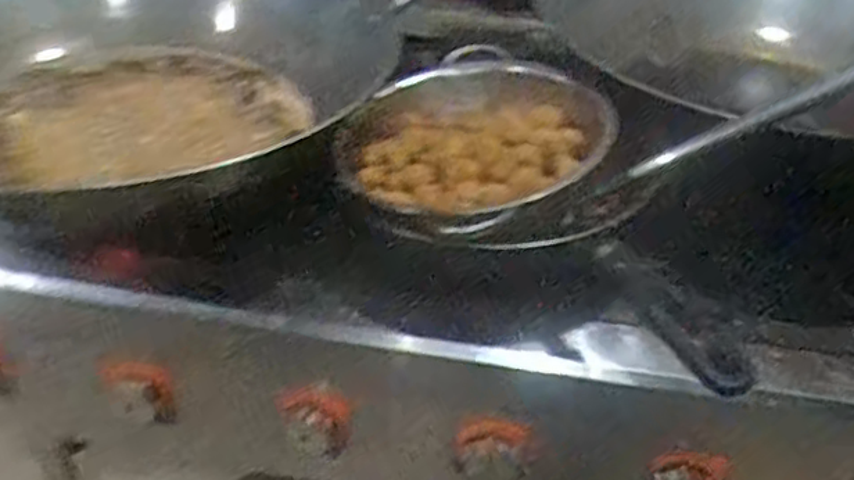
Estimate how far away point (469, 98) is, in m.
0.78
